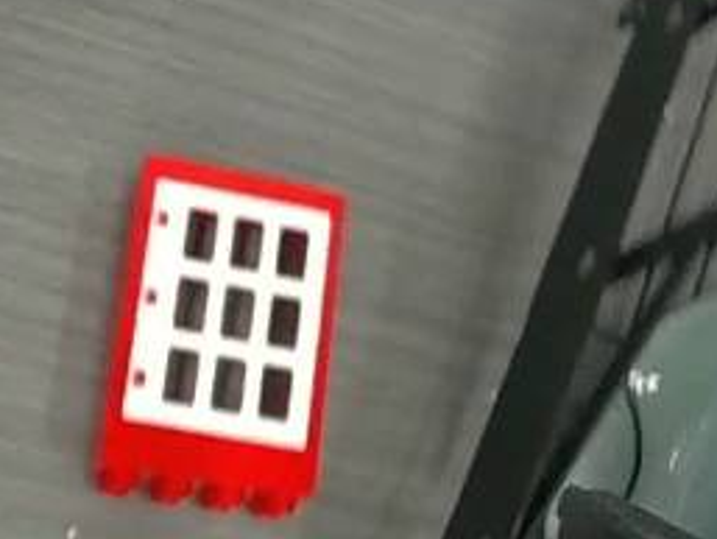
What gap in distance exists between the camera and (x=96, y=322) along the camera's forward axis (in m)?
0.37

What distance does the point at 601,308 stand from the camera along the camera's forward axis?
1.302 feet

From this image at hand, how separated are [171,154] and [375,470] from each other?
12.3cm

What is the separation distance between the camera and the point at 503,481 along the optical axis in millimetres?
344

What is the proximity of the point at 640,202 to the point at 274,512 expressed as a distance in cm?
18.3

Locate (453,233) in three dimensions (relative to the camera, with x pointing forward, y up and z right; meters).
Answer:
(0.424, 0.012, 0.031)

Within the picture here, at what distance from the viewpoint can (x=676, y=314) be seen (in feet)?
1.28

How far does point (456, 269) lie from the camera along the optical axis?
41.9 cm

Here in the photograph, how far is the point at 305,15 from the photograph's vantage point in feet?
1.41

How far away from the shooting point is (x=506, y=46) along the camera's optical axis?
0.45 m

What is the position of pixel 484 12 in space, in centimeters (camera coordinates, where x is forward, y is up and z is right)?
(45.5, 9.2, 4.4)

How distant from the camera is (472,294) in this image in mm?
418

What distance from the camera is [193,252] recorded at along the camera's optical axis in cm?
35.8

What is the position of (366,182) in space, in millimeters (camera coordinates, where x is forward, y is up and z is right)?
(419, 29, 1)

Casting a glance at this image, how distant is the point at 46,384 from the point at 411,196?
14.2cm

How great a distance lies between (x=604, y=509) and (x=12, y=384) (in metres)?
0.26
